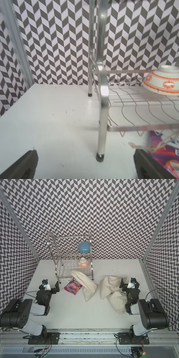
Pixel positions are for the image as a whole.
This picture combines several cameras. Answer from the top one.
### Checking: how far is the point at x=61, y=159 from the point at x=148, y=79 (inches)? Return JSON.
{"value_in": 13.8}

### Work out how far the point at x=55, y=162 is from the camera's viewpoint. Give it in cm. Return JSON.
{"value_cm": 19.3}

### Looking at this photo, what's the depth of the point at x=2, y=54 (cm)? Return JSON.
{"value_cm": 35.3}

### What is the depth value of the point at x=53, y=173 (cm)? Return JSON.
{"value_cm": 17.6}

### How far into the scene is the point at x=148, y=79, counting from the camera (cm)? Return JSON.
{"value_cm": 37.1}

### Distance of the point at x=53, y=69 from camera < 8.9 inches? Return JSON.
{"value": false}

